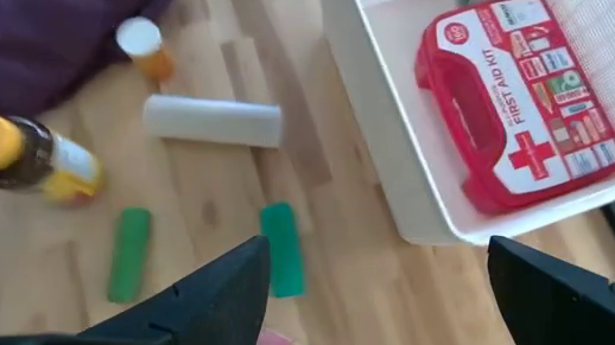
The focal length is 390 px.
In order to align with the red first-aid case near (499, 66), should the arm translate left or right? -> Right.
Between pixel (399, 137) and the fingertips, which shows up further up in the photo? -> Pixel (399, 137).
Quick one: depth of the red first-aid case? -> ~44.5 centimeters.
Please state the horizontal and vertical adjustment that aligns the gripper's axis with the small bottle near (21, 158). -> 31.4 centimeters left, 4.8 centimeters down.
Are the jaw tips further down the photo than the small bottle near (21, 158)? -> Yes.
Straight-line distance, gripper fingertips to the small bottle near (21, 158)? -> ~39.8 centimeters.
